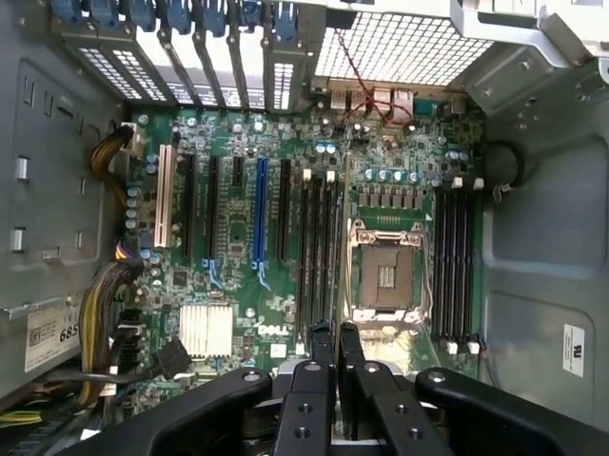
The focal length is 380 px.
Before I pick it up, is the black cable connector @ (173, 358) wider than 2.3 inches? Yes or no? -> No.
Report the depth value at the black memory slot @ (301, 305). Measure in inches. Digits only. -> 12.9
